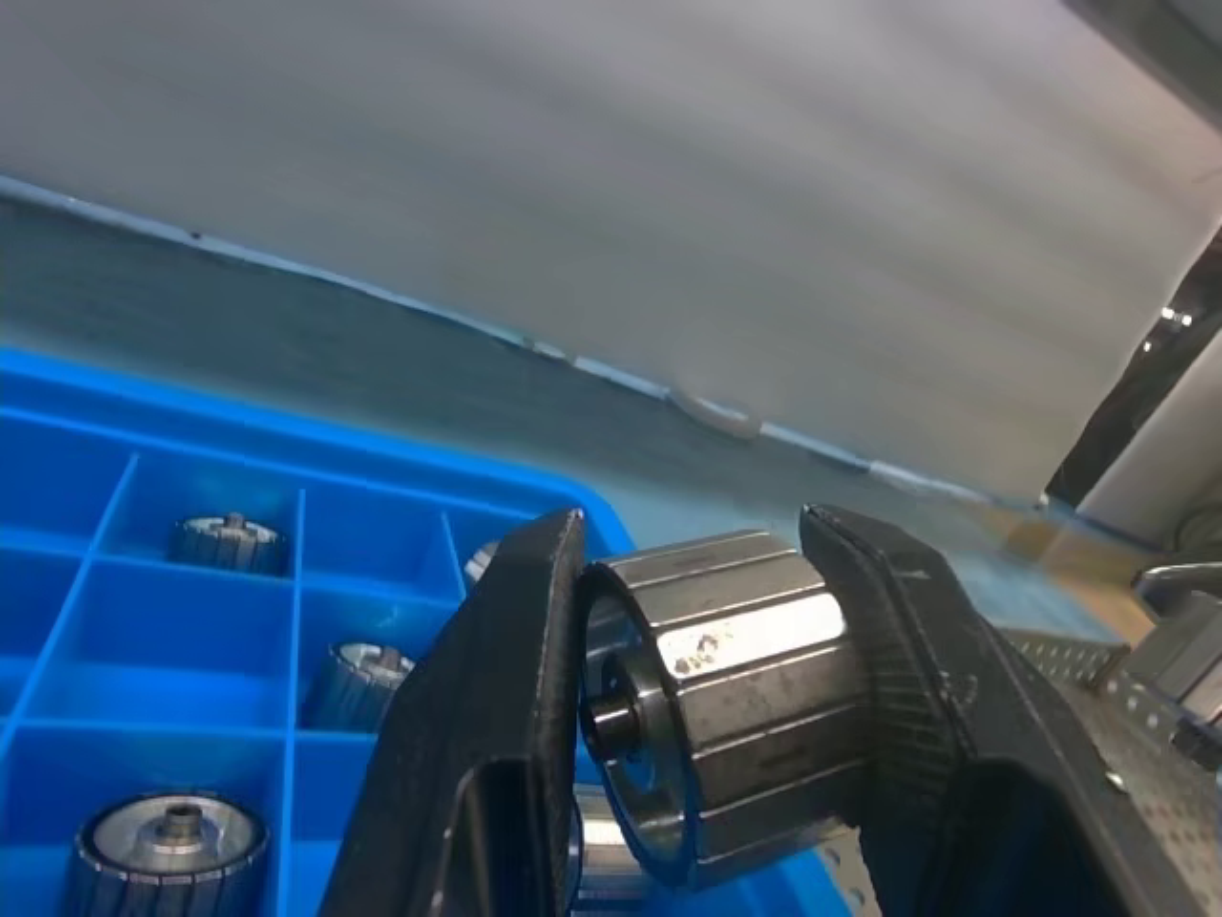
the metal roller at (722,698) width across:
29 mm
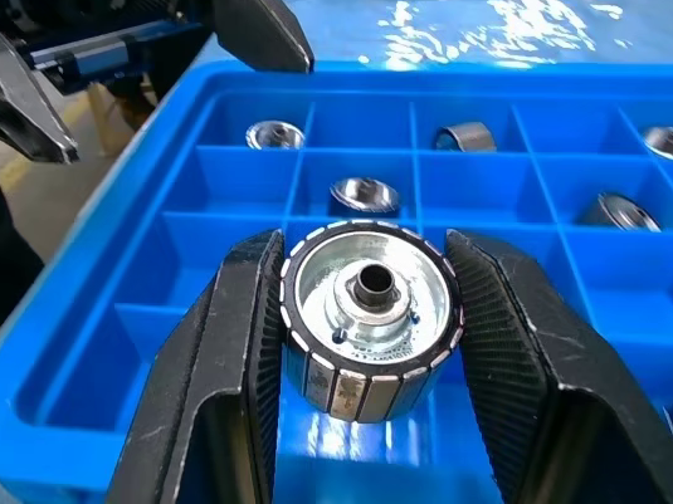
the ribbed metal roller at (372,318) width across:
31 mm
